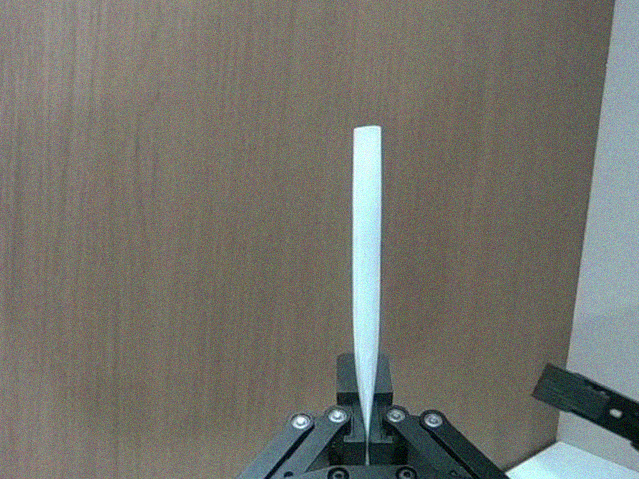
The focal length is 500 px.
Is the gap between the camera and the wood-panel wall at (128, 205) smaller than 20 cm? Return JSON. {"result": false}
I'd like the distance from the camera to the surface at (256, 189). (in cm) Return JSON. {"result_cm": 35.3}
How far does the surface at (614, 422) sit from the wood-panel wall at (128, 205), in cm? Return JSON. {"result_cm": 28.1}
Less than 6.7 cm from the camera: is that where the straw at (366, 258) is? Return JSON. {"result": false}
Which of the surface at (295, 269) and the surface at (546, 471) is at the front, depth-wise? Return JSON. {"result": "surface at (295, 269)"}
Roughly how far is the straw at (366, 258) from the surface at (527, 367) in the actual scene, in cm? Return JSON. {"result_cm": 59.8}
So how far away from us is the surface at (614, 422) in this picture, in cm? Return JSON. {"result_cm": 22.8}
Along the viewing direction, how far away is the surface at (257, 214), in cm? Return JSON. {"result_cm": 35.6}
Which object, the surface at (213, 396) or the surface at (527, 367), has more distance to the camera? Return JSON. {"result": "surface at (527, 367)"}
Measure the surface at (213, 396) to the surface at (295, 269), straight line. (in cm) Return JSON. {"result_cm": 10.8}
